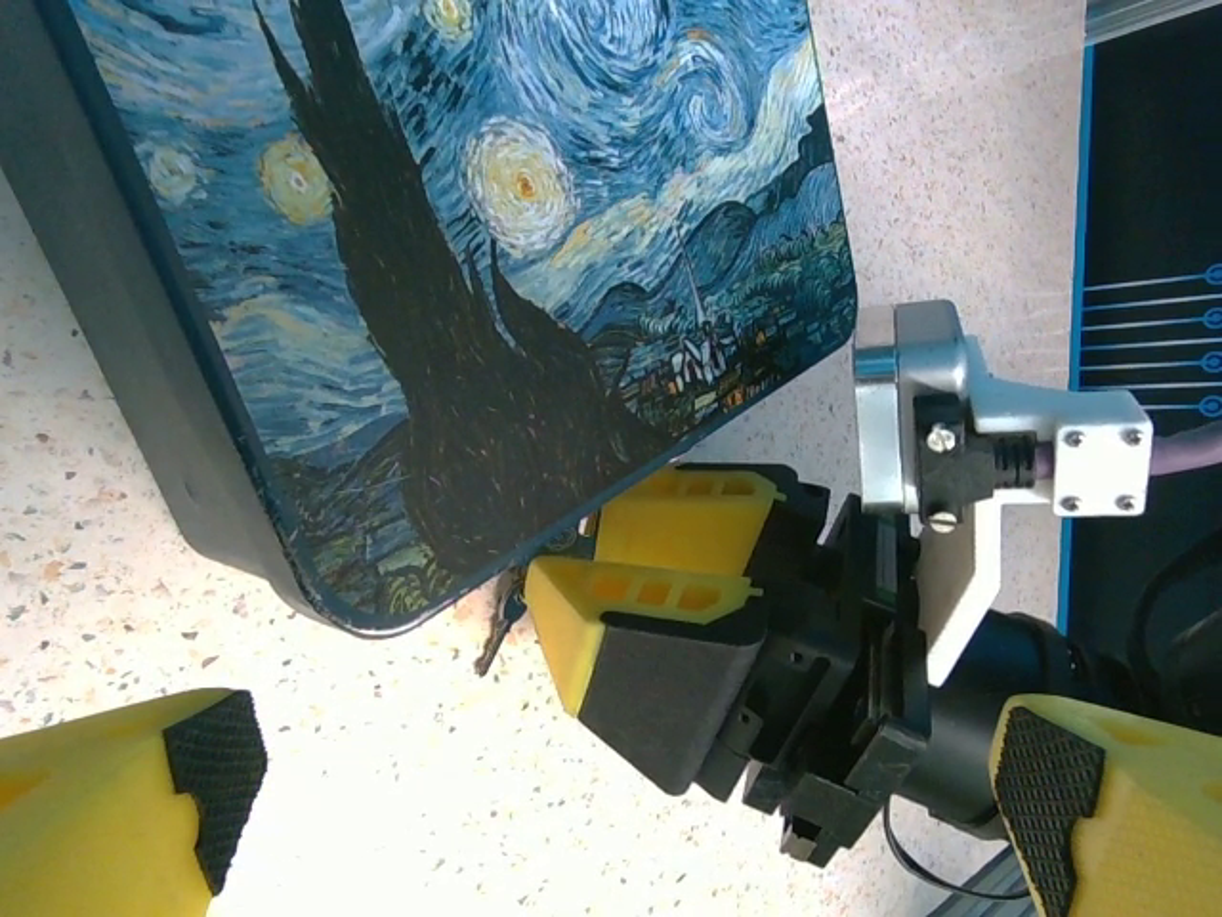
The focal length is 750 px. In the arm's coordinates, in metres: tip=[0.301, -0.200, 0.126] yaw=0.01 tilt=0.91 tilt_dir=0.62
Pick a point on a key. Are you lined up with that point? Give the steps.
Key: at (510, 606)
Spot straight below the gripper: (267, 602)
Offset right in the image: about 0.070 m
Offset up in the image: about -0.011 m
Image right, in the arm's axes = (cos(yaw), sin(yaw)) = (cos(0.01), sin(0.01)) = (1.000, 0.010)
Image up, in the arm's axes = (-sin(yaw), cos(yaw)) = (-0.010, 1.000)
Move = offset right * image right + offset up * image up = 0.070 * (1.000, 0.010) + (-0.011) * (-0.010, 1.000) = (0.070, -0.010) m
Goal = tip + move = (0.301, -0.200) + (0.070, -0.010) = (0.371, -0.210) m
Distance to move = sqrt(0.070^2 + (-0.010)^2) = 0.071 m
Lined up (within 0.02 m)? 0.071 >= 0.02, so no
